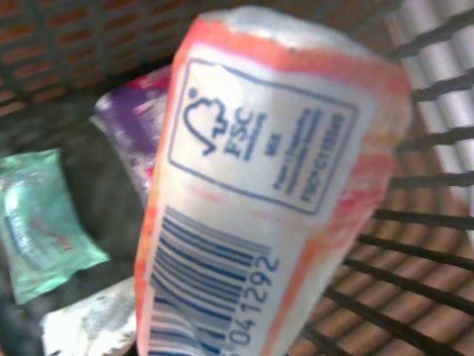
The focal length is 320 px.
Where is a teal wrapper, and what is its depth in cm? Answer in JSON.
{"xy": [18, 183], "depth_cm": 25.3}
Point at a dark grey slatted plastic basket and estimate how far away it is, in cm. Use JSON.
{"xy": [7, 64], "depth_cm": 21.7}
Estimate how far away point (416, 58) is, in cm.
22.7
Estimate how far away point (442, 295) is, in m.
0.199
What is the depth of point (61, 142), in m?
0.303
